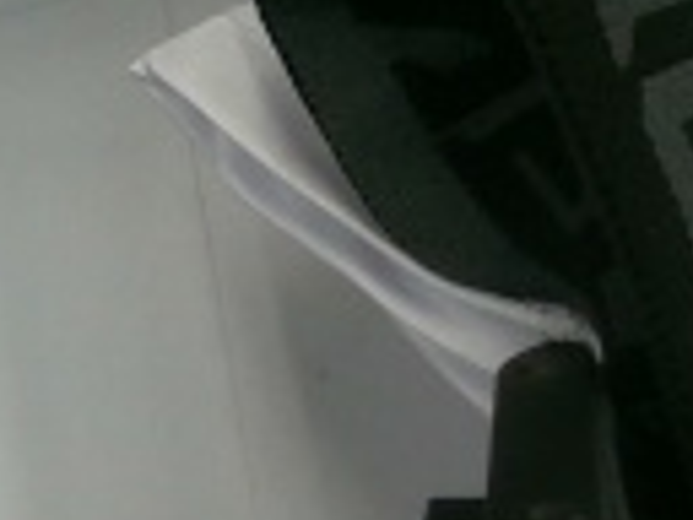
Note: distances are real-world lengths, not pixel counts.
Now find how far point 143,457 is from point 83,111. Tell me briefly. Straight-line distance, point 83,111 to point 143,457: 7.4 centimeters.
Along the viewing direction, how far away is point 8,89? Use a full sentence. The distance from the camera to point 8,89 is 25.3 centimeters.
Checking: how far is point 62,89 from my camera right now? Use a full sentence. Point 62,89 lies at roughly 24.9 centimeters from the camera.
